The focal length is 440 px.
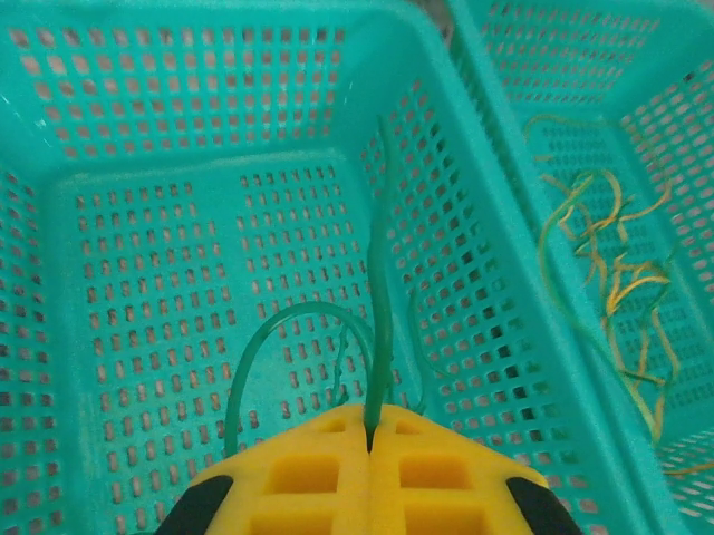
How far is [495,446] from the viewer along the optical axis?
23.4 cm

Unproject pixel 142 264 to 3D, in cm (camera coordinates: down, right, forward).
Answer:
(-0.2, -13.2, 26.1)

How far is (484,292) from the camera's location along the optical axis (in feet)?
0.775

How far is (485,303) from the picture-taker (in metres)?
0.230

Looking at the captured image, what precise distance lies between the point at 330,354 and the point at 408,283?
0.067 metres

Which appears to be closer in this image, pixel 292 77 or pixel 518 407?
pixel 518 407

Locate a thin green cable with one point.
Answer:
(379,301)

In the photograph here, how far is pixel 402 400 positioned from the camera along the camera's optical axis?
271mm

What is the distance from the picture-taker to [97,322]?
0.802ft

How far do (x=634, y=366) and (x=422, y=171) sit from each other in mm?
222

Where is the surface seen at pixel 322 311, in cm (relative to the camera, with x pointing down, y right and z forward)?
(2.7, -2.5, 27.3)

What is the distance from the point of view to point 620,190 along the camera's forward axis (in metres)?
0.393

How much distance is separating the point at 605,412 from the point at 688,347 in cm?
22.5

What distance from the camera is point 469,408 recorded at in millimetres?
252

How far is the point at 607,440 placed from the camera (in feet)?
0.599

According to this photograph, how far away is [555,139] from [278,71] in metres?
0.259

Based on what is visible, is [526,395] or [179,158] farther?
[179,158]

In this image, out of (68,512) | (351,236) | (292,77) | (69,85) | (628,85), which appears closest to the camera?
(68,512)
